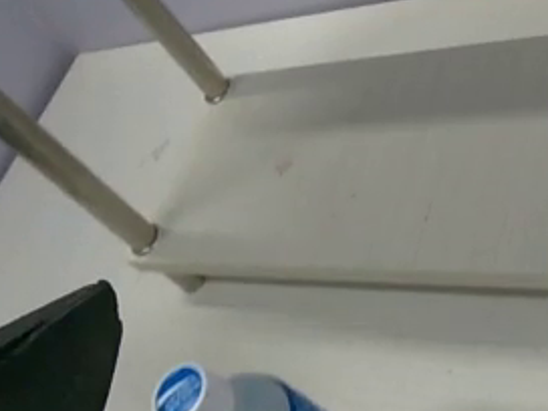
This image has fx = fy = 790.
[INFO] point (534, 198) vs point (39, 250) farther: point (39, 250)
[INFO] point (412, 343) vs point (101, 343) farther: point (412, 343)
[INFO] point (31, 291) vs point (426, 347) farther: point (31, 291)
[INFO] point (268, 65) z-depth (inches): 32.5
